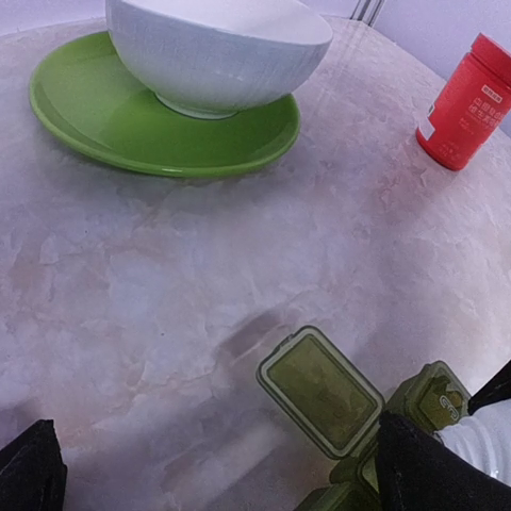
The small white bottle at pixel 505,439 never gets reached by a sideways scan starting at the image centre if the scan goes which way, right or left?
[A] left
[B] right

A

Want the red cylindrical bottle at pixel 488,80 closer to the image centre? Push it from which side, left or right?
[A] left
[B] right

B

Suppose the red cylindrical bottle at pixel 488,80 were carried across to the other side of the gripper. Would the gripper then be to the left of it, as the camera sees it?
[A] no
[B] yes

A

